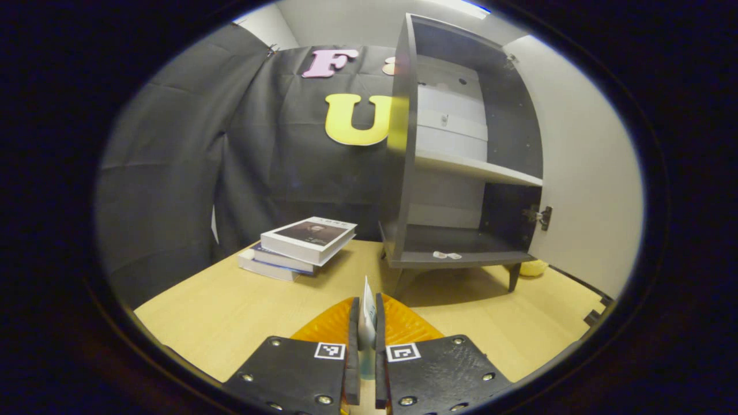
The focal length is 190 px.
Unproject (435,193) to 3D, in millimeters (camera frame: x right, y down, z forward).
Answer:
(216, -60, 555)

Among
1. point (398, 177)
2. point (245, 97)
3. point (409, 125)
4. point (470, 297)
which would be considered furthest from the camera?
point (245, 97)

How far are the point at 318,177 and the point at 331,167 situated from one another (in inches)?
2.75

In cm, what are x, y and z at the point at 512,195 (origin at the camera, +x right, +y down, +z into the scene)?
(42.0, -4.7, 41.0)

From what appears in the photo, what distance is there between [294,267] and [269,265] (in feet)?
0.220

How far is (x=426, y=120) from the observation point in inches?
20.97

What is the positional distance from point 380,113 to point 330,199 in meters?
0.484

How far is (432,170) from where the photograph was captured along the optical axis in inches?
20.74

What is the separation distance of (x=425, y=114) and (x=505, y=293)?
0.685 m

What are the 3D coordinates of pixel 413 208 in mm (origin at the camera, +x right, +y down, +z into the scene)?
(144, -6, 562)

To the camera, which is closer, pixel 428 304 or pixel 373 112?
pixel 428 304

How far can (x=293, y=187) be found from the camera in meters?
0.734

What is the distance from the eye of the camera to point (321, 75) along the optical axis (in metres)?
0.705

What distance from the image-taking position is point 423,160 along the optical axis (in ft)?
1.038

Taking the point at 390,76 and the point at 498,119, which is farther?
the point at 390,76

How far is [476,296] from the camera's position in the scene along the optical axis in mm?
363

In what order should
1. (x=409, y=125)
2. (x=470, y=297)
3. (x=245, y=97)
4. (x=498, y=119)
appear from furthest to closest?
(x=245, y=97) > (x=498, y=119) > (x=470, y=297) > (x=409, y=125)

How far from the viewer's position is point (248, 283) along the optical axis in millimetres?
339

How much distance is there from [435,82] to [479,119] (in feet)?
0.779

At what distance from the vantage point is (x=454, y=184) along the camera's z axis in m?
0.552

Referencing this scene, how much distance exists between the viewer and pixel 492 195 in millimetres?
511

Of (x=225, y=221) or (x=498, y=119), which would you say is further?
(x=225, y=221)

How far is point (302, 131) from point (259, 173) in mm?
281
